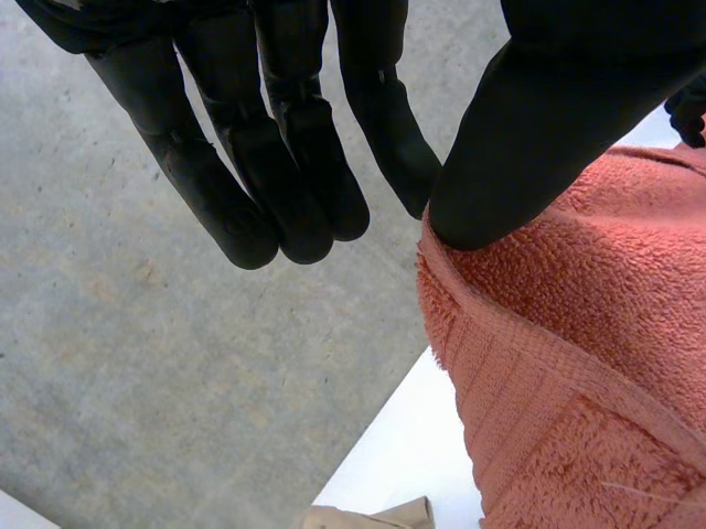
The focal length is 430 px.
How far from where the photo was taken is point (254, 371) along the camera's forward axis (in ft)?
2.124

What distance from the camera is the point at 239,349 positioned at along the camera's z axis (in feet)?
2.110

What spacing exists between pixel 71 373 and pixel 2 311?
0.384ft

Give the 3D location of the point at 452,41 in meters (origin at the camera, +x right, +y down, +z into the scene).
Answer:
(0.175, -0.402, 0.762)

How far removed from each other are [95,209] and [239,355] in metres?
0.287

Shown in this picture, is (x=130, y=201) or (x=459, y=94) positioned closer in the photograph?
(x=130, y=201)

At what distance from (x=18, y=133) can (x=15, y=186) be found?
0.235 feet

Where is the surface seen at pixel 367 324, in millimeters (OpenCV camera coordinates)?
(22, 91, 698)

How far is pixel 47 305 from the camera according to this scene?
1.895 ft

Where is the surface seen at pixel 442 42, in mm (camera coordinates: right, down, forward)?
(156, -397, 756)

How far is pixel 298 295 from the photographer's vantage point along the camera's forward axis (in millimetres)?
670

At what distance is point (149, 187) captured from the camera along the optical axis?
2.026ft

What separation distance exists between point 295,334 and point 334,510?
323 mm

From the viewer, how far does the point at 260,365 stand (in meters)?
0.650

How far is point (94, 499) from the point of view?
0.584 meters

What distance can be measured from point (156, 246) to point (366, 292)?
1.058 ft

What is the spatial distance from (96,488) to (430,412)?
1.532 feet

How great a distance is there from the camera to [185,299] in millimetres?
625

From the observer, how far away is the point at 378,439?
0.638 metres

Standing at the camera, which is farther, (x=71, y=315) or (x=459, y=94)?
(x=459, y=94)

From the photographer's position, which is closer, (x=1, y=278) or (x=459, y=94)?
(x=1, y=278)
